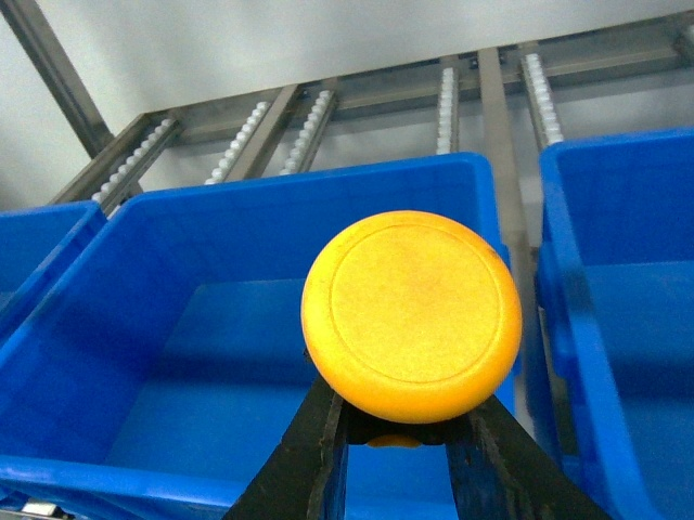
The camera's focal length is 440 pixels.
From the point at (659,263) to the yellow button near (412,315) it is 50 centimetres.
Going straight from the point at (337,398) to the point at (108,172) covers 113 centimetres.
From where the picture was taken, the yellow button near (412,315) is about 7 centimetres away.
The point at (659,263) has a depth from the camera of 46 centimetres.
The point at (444,226) has a depth from the camera of 8 centimetres.
